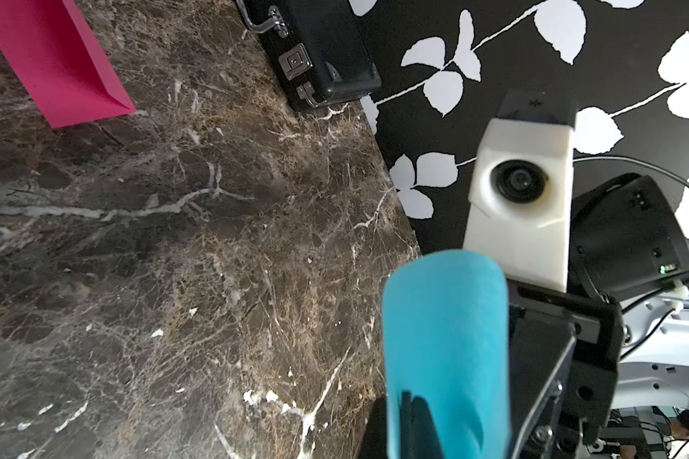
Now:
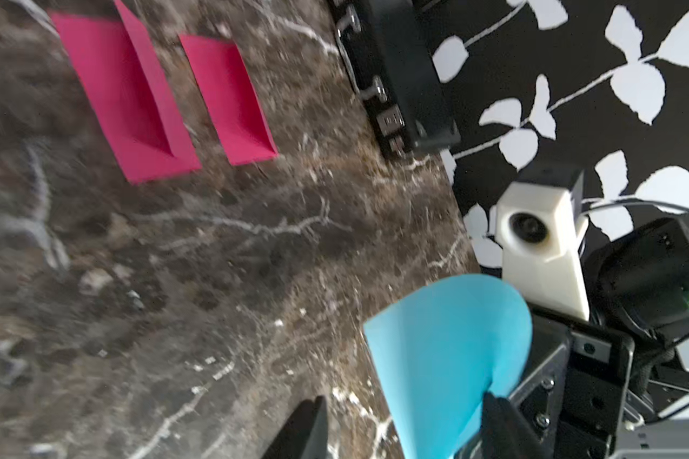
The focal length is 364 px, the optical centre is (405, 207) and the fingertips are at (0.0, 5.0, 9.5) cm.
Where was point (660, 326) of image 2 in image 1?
[618, 291]
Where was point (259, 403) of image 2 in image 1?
[136, 442]
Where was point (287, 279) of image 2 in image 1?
[166, 275]
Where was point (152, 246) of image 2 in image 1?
out of view
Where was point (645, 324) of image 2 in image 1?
[605, 290]
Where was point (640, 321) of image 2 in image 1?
[601, 287]
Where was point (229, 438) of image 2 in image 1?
out of view
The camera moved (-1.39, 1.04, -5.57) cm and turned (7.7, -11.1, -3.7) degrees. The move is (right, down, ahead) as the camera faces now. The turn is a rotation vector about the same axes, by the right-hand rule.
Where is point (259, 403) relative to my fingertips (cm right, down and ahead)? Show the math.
Same point in image 1: (136, 442)
Lens distortion: small
Corrected for the turn = (136, 442) rotated by (-7.7, 11.1, 3.7) degrees = (199, 467)
Shift in y = 467 − 403 = 64 px
Pixels from centre = 467 − 207 = 260 px
Depth = (focal length × move down − pixels from centre × move ahead) / shift = (364 × 1.04 − 260 × (-5.57)) / 64 = (378.56 − (-1448.2)) / 64 = 1826.76 / 64 = 28.5 cm
Right of the camera ≈ -11.5 cm
Down from the camera ≈ 14.3 cm
Offset = (right, down, depth) − fingertips = (-11.5, 14.3, 28.5) − (0.0, 5.0, 9.5) = (-11.5, 9.3, 19.0) cm
Between the fingers? no
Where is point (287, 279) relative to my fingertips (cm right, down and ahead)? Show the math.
Same point in image 1: (166, 275)
Lens distortion: small
Corrected for the turn = (166, 275) rotated by (-7.7, 11.1, 3.7) degrees = (246, 305)
Shift in x = 246 − 287 = -41 px
Pixels from centre = 246 − 405 = -159 px
Depth = (focal length × move right − pixels from centre × move ahead) / shift = (364 × (-1.39) − (-159) × (-5.57)) / (-41) = (-505.96 − 885.63) / (-41) = -1391.59 / (-41) = 33.9 cm
Right of the camera ≈ -10.9 cm
Down from the camera ≈ 6.3 cm
Offset = (right, down, depth) − fingertips = (-10.9, 6.3, 33.9) − (0.0, 5.0, 9.5) = (-10.9, 1.3, 24.4) cm
Between the fingers? no
